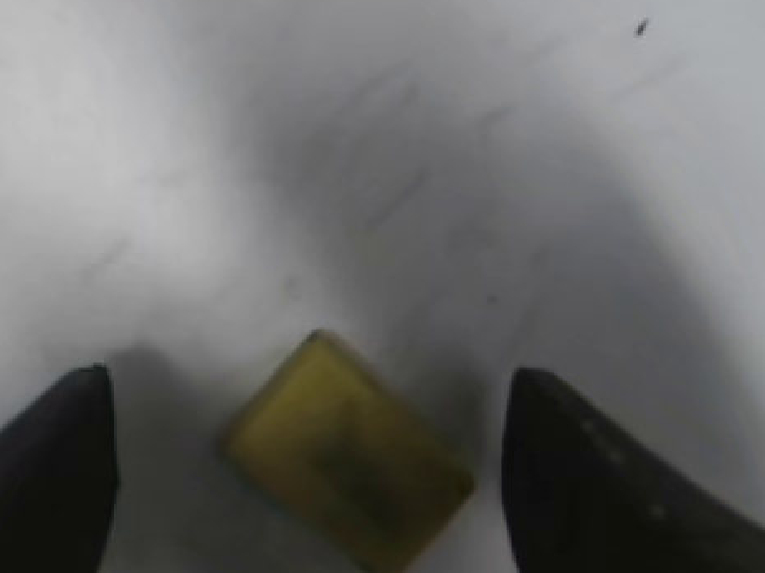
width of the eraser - 0.02 m
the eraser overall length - 0.03 m
